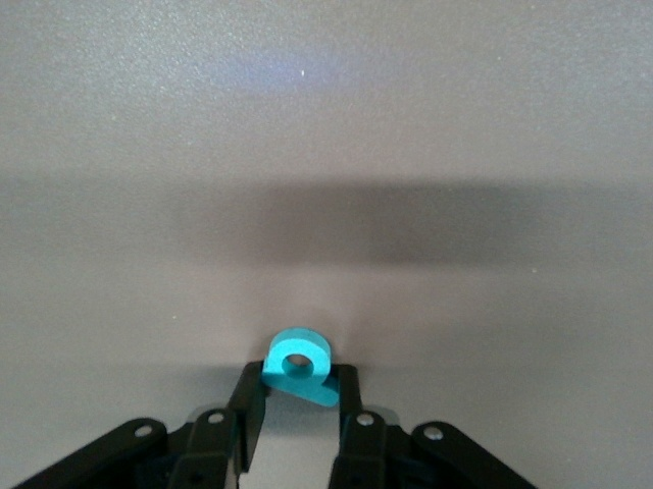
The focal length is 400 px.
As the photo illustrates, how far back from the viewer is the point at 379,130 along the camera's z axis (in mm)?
132

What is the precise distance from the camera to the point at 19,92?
12.8 cm

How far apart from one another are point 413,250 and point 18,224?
0.143 m

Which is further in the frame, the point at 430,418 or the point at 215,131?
the point at 430,418

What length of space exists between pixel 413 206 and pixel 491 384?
82 mm

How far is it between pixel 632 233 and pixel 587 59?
0.065 m

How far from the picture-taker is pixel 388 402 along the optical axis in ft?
0.534

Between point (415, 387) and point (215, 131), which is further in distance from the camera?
point (415, 387)

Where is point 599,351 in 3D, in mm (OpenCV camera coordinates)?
(109, 43, 157)

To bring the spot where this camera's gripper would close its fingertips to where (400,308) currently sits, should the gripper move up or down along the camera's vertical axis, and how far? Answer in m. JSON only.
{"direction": "up", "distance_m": 0.036}

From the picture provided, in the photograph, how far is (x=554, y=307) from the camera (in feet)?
0.497

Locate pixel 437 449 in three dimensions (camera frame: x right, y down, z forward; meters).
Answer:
(0.028, 0.053, 0.102)

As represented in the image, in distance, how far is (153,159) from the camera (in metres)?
0.135

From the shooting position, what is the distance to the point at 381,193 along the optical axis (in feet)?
0.454

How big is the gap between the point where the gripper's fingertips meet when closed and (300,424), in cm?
1.5

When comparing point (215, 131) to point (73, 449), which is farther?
point (73, 449)

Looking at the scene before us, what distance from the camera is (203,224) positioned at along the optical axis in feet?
0.462

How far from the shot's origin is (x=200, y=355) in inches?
6.13

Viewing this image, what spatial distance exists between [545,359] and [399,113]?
113 millimetres

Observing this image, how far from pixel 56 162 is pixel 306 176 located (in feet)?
0.283

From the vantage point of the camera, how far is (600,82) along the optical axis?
0.422ft

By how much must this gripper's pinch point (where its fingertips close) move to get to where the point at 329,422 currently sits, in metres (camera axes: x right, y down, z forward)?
(0.011, 0.014, 0.001)

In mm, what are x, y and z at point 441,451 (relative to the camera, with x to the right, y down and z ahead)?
(29, 53, 101)

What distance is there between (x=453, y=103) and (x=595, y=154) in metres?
0.053

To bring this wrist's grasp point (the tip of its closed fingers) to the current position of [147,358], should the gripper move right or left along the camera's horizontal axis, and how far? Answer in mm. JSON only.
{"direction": "left", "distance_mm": 61}
